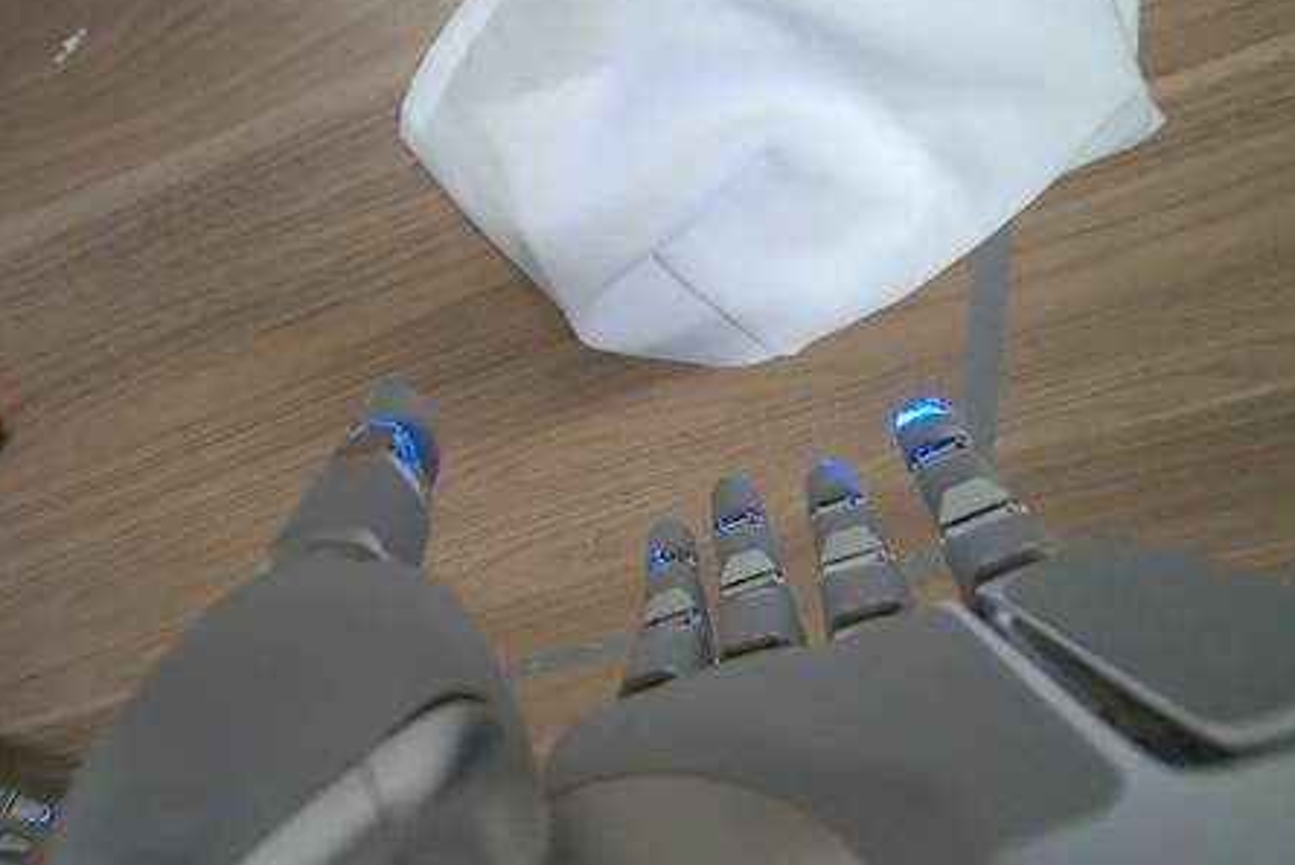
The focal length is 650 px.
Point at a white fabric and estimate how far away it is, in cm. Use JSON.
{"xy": [737, 120], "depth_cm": 24.4}
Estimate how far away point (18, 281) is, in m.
0.314
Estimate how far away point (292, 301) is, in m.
0.323
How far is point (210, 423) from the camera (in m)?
0.361
